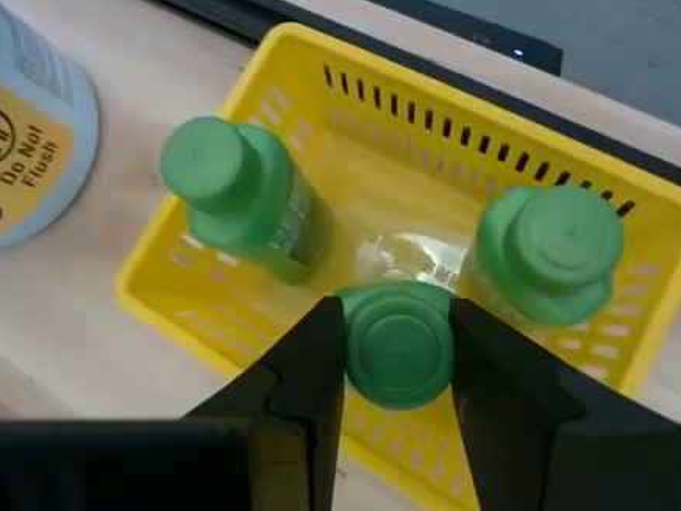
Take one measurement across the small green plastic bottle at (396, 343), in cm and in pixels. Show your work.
Real size ≈ 2.4 cm
Endpoints: (396, 282), (396, 410)
Size in the image = 410 − 282 = 128 px
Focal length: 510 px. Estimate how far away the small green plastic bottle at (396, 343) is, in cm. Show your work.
Depth = focal length × real size / size in the image = 510 × 2.4 / 128 = 9.6 cm
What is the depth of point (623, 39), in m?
1.08
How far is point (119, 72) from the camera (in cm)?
25.5
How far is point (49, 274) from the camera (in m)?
0.24
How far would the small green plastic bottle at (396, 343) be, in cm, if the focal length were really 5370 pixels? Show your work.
Depth = focal length × real size / size in the image = 5370 × 2.4 / 128 = 100.7 cm
